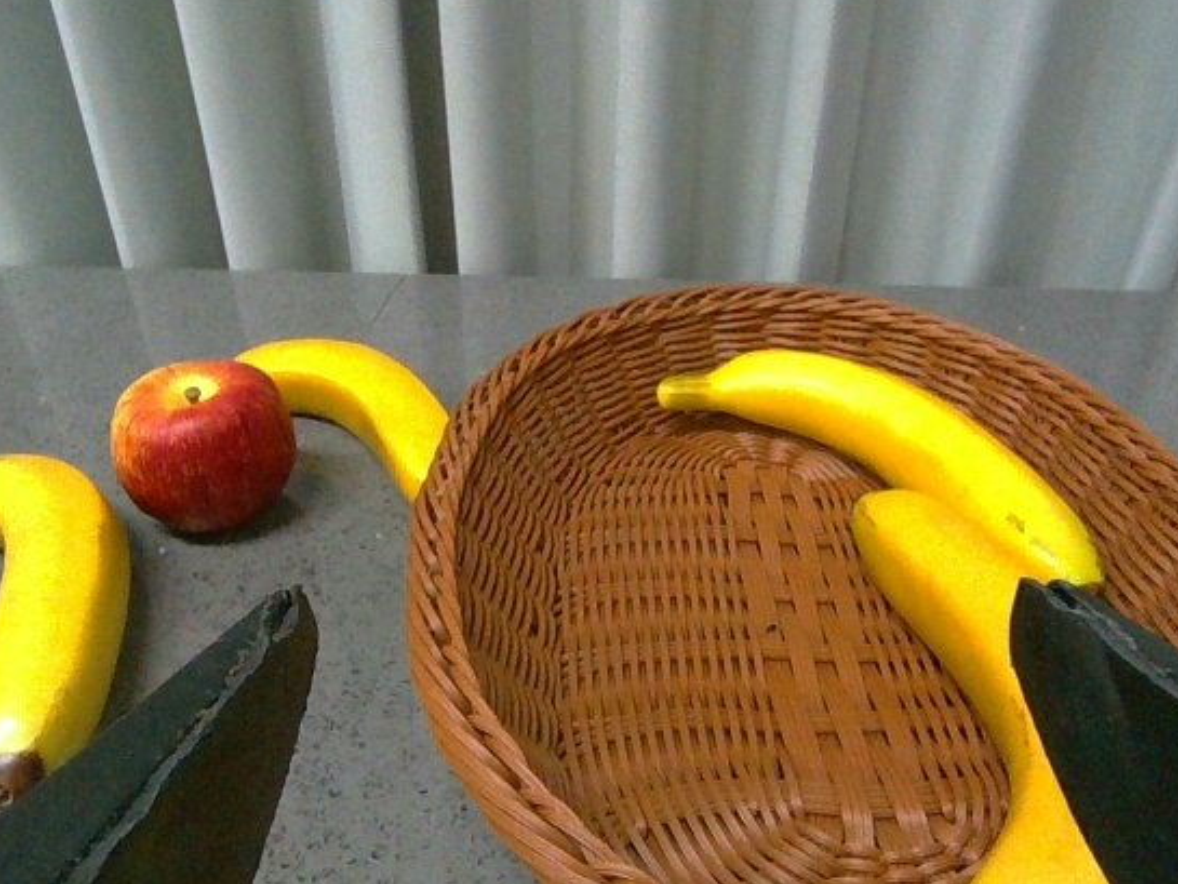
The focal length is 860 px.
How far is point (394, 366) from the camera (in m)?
0.423
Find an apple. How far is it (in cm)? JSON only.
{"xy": [204, 439], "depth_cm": 33.6}
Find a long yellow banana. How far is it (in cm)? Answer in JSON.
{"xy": [353, 385], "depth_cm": 41.0}
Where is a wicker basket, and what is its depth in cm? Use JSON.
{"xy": [679, 703], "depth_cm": 27.0}
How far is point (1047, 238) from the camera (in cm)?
62.9
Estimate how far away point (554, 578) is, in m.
0.319
